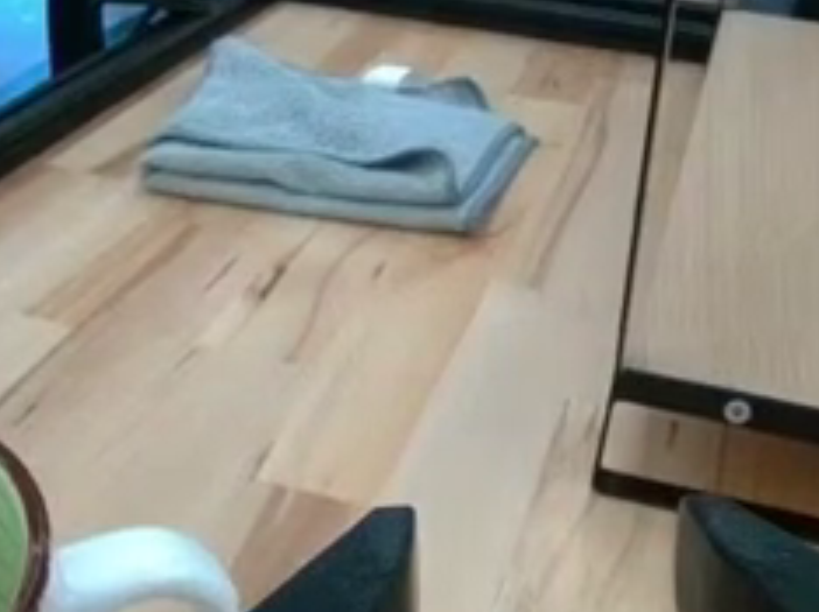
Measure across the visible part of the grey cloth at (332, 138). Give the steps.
Physical span ≈ 15.9 cm
Opposite edges: (180, 113), (515, 169)
Span in pixels = √((515 - 180)² + (169 - 113)²) = 340 px
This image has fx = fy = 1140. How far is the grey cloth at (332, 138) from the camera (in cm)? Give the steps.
Distance from the camera = focal length × physical span / span in pixels = 1140 × 15.9 / 340 = 53.3 cm
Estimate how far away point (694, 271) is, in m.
0.380
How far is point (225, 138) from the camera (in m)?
0.515
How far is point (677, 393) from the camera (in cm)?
32.6
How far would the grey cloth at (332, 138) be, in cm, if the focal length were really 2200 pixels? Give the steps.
Distance from the camera = focal length × physical span / span in pixels = 2200 × 15.9 / 340 = 102.9 cm
